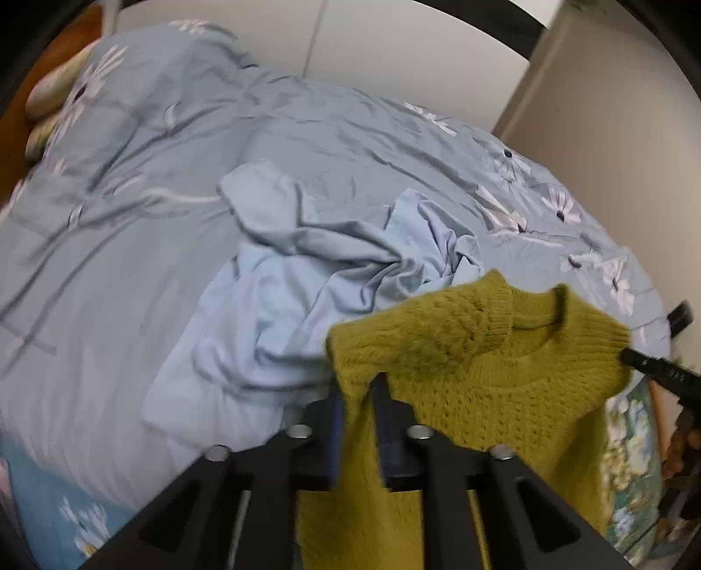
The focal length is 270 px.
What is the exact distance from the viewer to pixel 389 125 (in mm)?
548

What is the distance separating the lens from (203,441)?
0.141 meters

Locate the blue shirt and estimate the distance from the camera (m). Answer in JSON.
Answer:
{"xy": [307, 298], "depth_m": 0.200}

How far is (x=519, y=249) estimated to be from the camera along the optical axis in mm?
358

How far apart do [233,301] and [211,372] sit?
5.7 centimetres

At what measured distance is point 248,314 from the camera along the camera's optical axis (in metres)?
0.186

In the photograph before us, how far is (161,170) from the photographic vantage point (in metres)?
0.291

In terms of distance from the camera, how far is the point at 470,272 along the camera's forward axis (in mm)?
254

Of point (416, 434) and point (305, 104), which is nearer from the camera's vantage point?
point (416, 434)

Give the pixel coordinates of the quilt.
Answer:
(132, 211)

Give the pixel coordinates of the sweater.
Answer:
(482,351)

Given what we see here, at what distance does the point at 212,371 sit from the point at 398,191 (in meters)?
0.348

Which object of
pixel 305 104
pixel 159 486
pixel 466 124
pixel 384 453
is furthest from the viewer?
pixel 466 124

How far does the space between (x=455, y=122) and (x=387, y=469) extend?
101.7 cm

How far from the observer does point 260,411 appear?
6.34 inches

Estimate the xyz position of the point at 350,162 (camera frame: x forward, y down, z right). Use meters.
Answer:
(0.398, -0.237, -0.007)

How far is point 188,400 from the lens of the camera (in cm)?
15.3

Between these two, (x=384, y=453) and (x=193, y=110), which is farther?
(x=193, y=110)

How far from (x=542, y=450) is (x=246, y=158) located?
48.8cm

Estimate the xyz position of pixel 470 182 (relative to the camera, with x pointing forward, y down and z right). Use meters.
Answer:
(0.452, -0.243, 0.228)
